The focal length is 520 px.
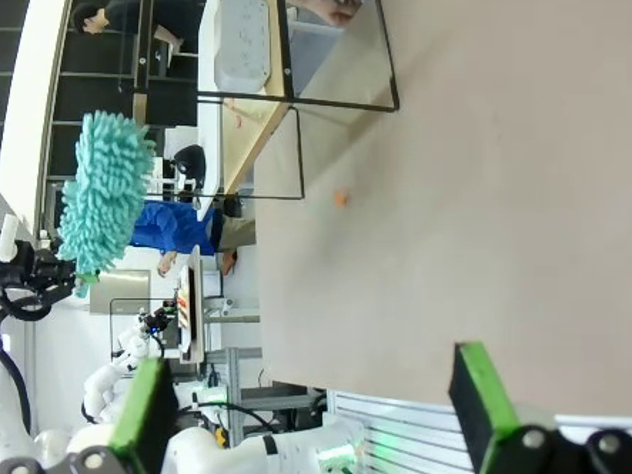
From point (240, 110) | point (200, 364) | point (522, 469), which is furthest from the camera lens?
point (200, 364)

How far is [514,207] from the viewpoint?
1.520ft

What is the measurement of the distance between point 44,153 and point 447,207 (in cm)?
512.7

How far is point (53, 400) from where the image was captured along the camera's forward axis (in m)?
4.839

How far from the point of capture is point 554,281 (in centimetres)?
41.2

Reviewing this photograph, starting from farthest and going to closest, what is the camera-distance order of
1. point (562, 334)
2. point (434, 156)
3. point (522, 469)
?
1. point (434, 156)
2. point (562, 334)
3. point (522, 469)

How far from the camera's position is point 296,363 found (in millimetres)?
1066

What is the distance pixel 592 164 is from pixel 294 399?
2.263 m

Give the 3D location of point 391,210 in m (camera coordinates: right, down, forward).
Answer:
(0.103, -0.036, 0.693)

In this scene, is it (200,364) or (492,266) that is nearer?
(492,266)

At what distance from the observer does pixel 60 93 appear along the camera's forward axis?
15.728 feet

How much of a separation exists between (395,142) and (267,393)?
207.5 cm

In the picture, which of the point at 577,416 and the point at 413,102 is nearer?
the point at 577,416

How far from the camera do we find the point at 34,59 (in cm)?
456.7

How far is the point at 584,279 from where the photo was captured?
37.9cm

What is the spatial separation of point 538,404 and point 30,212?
5232 mm

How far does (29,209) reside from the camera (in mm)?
4627

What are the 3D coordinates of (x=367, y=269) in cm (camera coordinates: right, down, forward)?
(7.7, 4.8, 76.0)

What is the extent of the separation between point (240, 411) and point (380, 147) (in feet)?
6.326

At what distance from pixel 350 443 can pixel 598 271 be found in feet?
2.793

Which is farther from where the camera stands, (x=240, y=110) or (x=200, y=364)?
(x=200, y=364)

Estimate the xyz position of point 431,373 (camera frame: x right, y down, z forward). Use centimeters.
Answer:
(14.0, 16.4, 59.3)

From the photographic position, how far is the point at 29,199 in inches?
182.12
